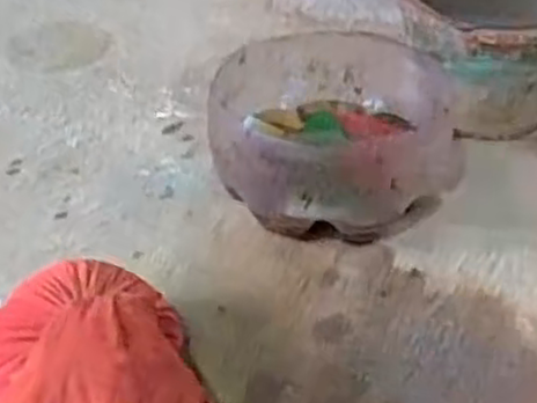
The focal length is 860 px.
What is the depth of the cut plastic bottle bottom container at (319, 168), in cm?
90.0
